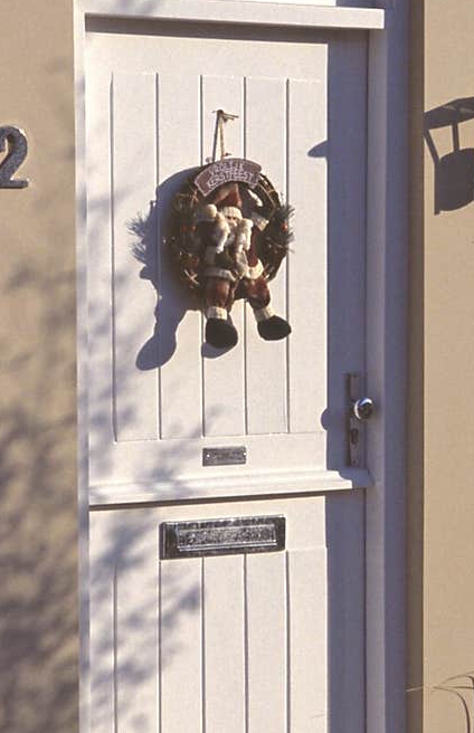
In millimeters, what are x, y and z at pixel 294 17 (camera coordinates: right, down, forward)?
(156, -944, 5596)

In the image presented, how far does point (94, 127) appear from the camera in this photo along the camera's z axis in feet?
17.4

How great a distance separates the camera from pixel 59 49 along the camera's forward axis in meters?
5.10

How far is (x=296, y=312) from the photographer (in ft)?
18.6

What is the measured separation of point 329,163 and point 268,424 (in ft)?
2.45

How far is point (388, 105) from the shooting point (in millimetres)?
5761

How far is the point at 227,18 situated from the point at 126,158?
477 mm

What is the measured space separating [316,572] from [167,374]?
2.47 ft

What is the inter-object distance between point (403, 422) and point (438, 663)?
691 millimetres

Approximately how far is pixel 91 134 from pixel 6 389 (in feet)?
2.39

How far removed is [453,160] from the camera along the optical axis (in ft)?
19.0

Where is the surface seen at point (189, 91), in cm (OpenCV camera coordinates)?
(-13, -73, 547)

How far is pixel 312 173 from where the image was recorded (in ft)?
18.7

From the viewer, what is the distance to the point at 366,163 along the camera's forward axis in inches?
229

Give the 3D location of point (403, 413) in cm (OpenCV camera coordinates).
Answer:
(47, 13, 582)

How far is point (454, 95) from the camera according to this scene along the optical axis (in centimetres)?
580

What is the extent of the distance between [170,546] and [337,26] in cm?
150

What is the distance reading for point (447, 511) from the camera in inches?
229
